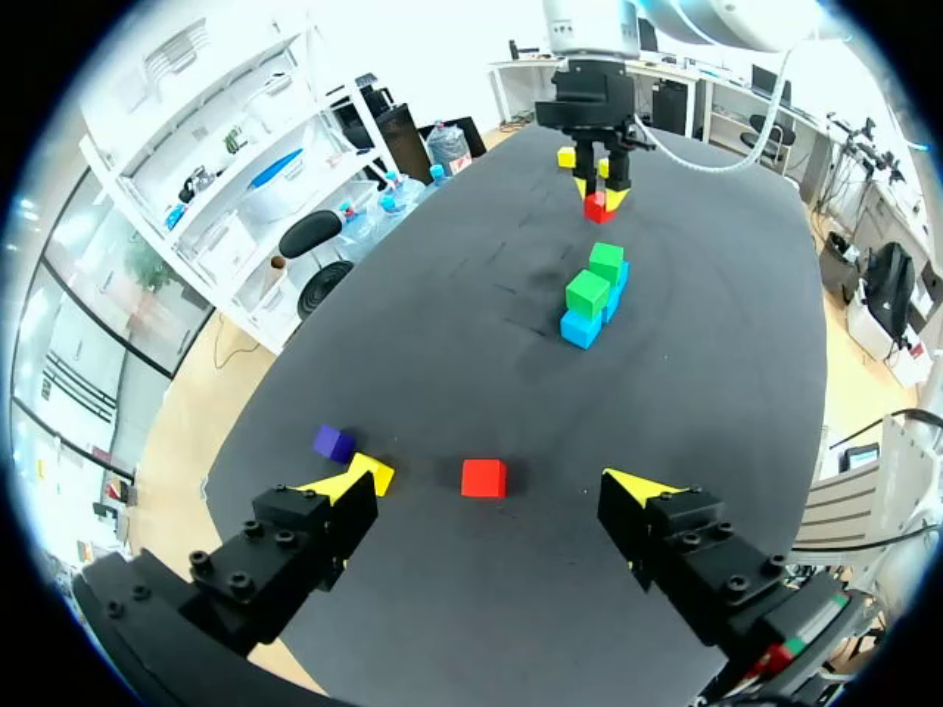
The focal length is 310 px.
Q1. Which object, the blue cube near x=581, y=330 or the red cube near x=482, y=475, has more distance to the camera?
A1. The blue cube, it's more distant.

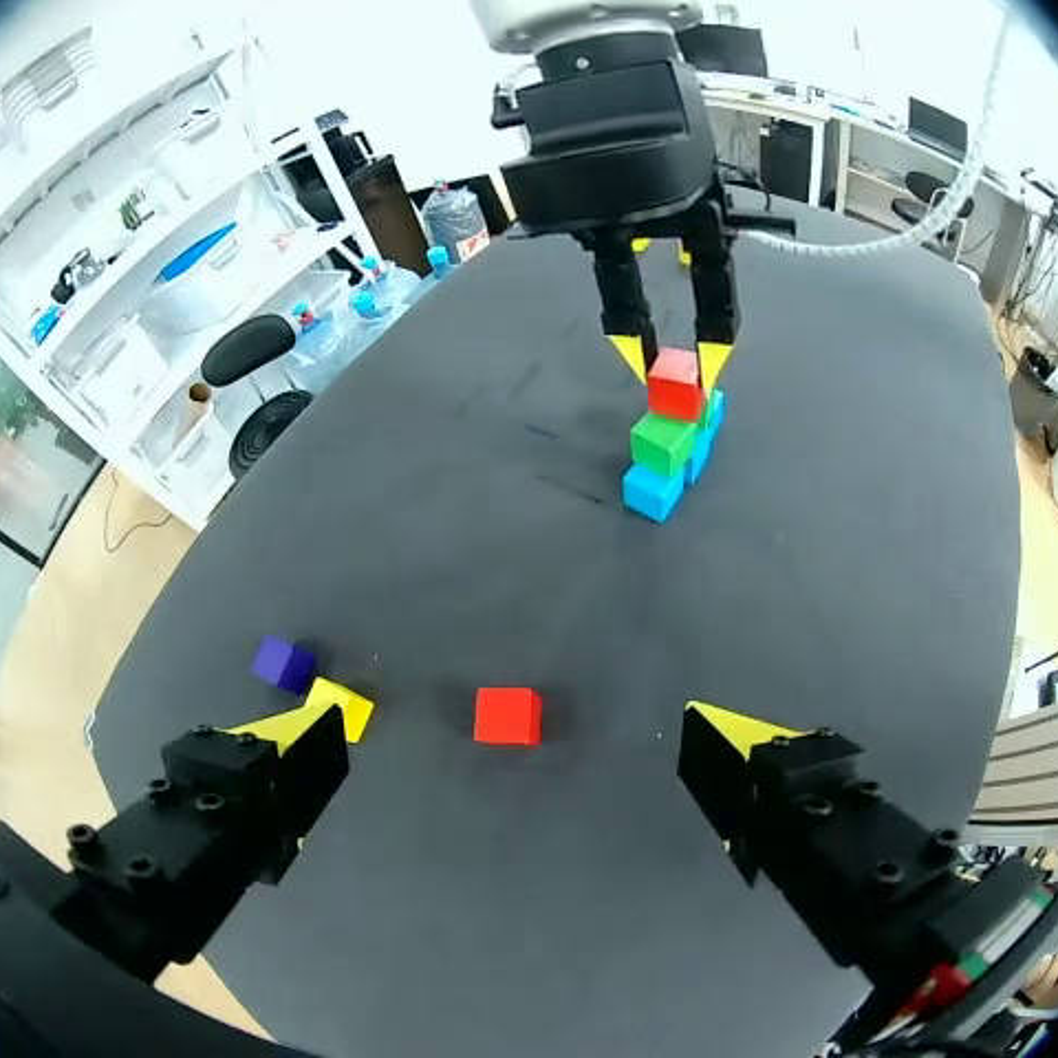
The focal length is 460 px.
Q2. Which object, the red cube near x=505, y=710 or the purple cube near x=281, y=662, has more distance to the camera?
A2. The purple cube, it's more distant.

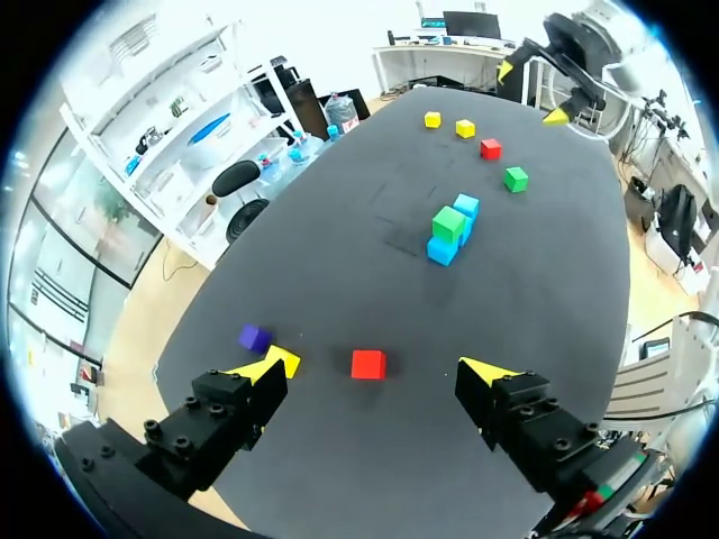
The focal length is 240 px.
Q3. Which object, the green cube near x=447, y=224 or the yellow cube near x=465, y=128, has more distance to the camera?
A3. The yellow cube, it's more distant.

